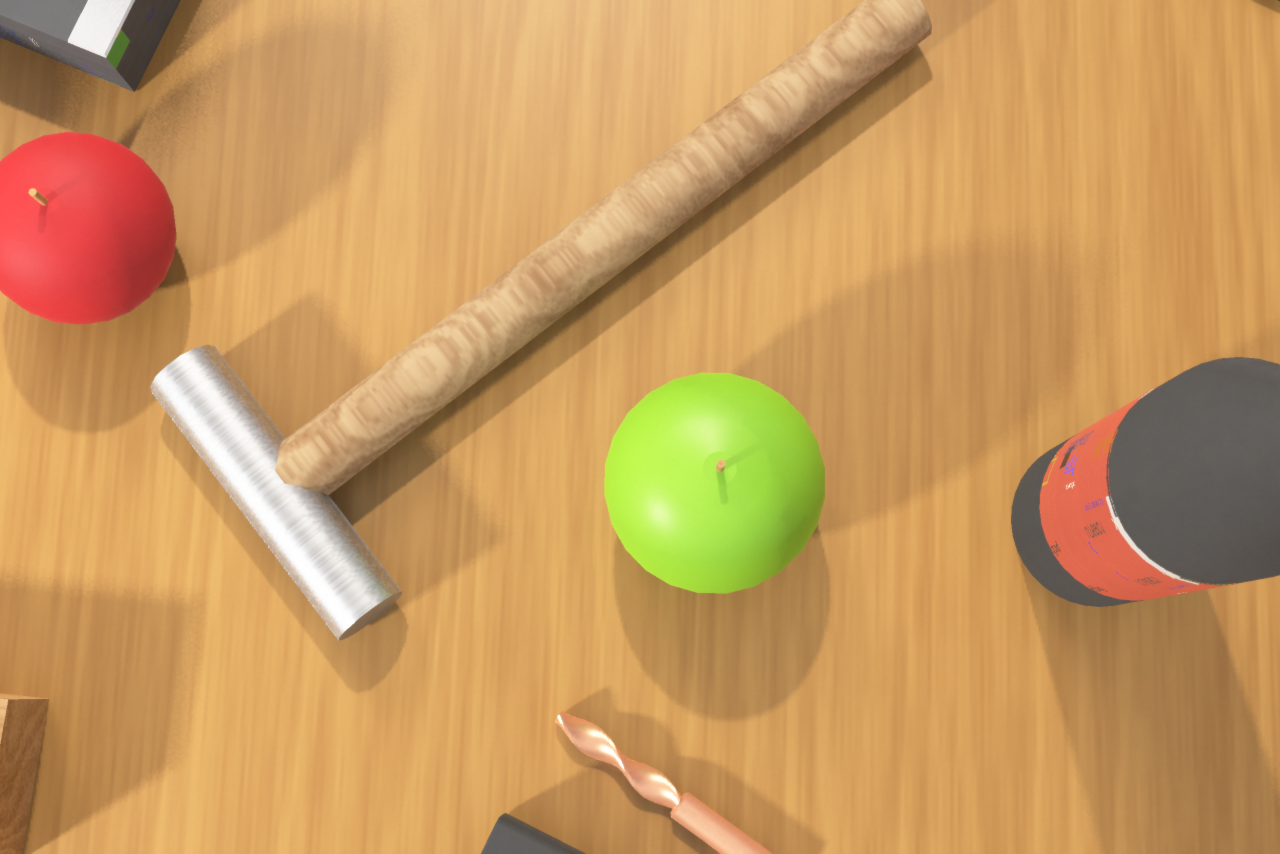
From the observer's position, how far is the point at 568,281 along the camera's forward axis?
54.2 cm

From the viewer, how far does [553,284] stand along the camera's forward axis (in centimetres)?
54.1

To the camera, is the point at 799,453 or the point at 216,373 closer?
the point at 799,453

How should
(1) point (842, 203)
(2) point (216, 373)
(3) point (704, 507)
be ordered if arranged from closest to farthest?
(3) point (704, 507)
(2) point (216, 373)
(1) point (842, 203)

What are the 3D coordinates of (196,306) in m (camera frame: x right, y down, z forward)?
(-0.161, -0.044, 0.565)

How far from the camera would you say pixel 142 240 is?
52.2 cm

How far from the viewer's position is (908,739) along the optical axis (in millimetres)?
540

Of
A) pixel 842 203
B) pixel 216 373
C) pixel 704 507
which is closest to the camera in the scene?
pixel 704 507

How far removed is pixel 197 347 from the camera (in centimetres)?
53.9

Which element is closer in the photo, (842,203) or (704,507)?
(704,507)

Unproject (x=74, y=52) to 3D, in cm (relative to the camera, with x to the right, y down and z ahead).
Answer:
(-20.2, -13.4, 55.7)

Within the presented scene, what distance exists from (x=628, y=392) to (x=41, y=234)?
20.4cm

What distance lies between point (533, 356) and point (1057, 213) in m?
0.199

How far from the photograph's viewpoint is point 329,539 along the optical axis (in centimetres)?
52.5

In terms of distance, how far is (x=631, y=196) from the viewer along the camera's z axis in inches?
21.51

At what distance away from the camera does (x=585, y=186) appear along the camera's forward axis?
57.3cm

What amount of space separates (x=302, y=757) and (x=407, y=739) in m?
0.037

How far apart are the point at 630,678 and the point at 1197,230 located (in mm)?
264

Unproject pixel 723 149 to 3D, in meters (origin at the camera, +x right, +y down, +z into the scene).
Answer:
(0.029, -0.098, 0.549)

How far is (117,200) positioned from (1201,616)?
0.398m

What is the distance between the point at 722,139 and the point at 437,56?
0.115 meters

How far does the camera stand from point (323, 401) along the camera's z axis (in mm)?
559
